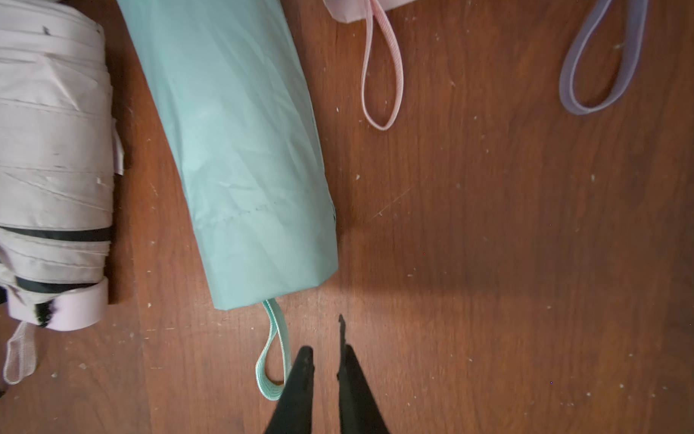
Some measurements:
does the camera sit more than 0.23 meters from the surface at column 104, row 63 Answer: no
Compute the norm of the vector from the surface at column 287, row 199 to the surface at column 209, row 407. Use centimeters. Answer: About 15.1 centimeters apart.
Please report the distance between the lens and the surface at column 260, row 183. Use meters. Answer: That's 0.103 meters.
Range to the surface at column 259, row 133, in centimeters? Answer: Its depth is about 10.4 centimeters.
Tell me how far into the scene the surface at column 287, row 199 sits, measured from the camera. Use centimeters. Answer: Approximately 10.5 centimeters.
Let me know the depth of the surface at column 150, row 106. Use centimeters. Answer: Somewhere near 14.0 centimeters.
